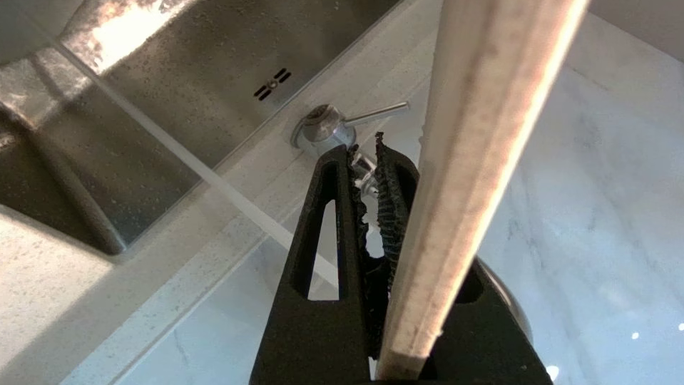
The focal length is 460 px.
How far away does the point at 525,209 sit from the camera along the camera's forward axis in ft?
1.95

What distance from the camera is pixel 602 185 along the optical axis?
60.5 centimetres

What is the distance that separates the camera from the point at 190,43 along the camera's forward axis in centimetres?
54.0

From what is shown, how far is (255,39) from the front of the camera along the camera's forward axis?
1.792 feet

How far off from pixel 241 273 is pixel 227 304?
40mm

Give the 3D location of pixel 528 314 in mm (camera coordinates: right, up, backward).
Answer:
(220, -144, -552)

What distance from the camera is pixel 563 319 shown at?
0.55 meters

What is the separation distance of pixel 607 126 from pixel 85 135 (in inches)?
26.28

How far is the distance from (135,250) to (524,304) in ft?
1.47

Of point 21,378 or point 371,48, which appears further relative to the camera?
point 371,48

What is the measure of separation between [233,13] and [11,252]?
1.200 ft

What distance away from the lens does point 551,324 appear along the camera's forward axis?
547mm

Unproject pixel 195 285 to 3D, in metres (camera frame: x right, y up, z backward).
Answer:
(-0.178, -0.112, -0.545)

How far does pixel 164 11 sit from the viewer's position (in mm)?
537

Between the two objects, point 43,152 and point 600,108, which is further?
point 600,108

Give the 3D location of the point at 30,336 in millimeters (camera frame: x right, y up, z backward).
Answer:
(-294, -136, -416)

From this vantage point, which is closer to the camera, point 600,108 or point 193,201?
point 193,201

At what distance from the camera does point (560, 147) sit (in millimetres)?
624

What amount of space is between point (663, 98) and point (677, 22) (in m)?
0.10

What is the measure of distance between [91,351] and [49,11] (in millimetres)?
373

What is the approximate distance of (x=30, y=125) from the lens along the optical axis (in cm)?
49.2
